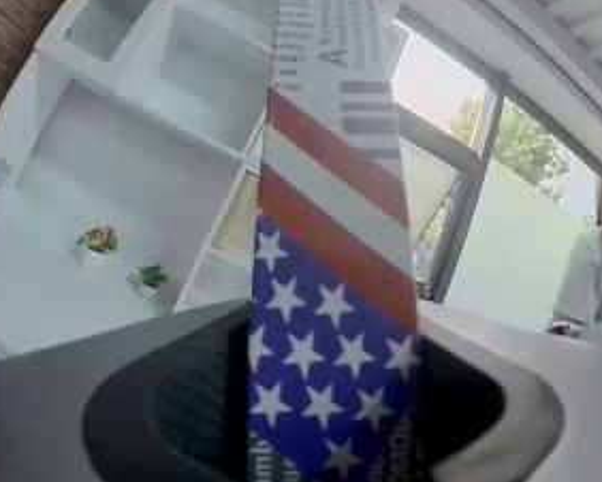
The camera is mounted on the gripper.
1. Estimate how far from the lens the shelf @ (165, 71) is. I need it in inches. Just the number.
37.4
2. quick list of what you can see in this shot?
I can see a stars-and-stripes printed item, white shelving, two small potted plants, windows, trees outside and part of a brick wall.
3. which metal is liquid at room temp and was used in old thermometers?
Mercury
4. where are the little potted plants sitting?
They're sitting next to each other on a white surface by the white shelving.
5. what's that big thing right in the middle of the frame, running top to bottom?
It's a flat-sided item printed with white stars on blue, red and white stripes, and newspaper-style text.
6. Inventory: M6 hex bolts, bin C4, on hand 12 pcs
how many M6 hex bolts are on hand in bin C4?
There are 12 pcs of M6 hex bolts on hand in bin C4.
